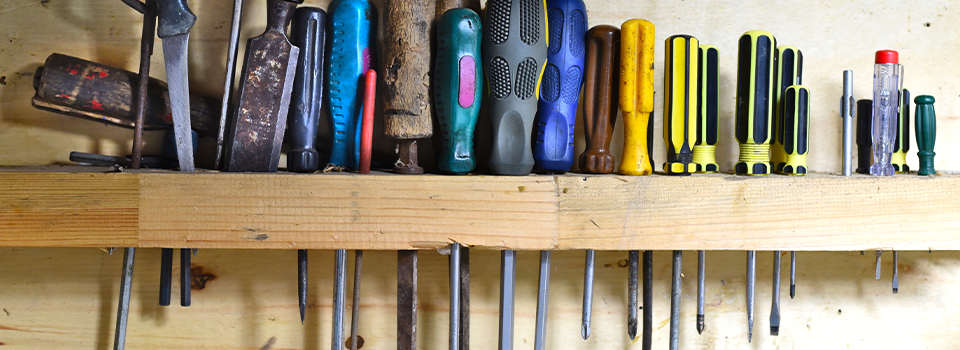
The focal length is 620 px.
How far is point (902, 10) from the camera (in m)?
0.467
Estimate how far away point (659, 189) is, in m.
0.364
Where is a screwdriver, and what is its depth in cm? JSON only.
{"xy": [635, 136], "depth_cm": 39.4}
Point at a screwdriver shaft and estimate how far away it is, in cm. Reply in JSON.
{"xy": [751, 290], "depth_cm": 43.4}
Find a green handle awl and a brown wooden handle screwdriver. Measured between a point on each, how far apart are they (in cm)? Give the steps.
Green handle awl: at (926, 133), depth ≈ 41.5 cm
Brown wooden handle screwdriver: at (600, 98), depth ≈ 40.7 cm
Gap across the image ≈ 22.1 cm
Depth gap = 41.5 - 40.7 = 0.8 cm
Straight-line distance = √(gap across the image² + depth gap²) = √(22.1² + 0.8²) = 22.1 cm
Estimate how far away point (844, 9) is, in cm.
46.4
